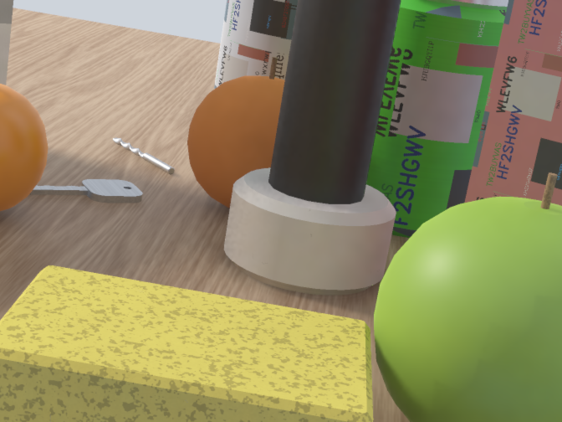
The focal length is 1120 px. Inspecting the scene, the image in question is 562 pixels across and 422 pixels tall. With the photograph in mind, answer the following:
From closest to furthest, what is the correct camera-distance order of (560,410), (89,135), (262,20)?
(560,410), (262,20), (89,135)

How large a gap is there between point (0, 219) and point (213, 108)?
0.361 feet

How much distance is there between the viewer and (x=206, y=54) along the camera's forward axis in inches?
37.74

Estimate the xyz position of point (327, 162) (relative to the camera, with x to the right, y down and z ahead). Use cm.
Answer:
(1.8, -1.9, 44.5)

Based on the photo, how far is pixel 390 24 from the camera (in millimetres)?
438

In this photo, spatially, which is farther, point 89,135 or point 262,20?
point 89,135

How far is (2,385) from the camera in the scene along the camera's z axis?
282 millimetres

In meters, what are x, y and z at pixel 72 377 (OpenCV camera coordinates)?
(-0.052, 0.042, 0.280)

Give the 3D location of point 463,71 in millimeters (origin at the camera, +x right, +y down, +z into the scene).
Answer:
(84, -64, 516)

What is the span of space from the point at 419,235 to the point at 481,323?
0.040 metres

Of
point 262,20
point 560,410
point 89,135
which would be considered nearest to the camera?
point 560,410

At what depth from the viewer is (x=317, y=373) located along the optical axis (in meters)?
0.297

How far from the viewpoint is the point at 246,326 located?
0.320 meters

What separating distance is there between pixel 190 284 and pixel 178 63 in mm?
485

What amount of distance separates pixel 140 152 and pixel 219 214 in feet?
0.306

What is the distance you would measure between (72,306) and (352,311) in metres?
0.152

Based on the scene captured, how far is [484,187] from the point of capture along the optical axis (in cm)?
40.1

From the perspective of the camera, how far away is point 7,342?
285mm

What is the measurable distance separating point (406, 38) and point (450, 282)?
23.0 centimetres

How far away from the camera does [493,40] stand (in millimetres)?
518

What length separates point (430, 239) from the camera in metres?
0.322

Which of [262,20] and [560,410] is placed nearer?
[560,410]
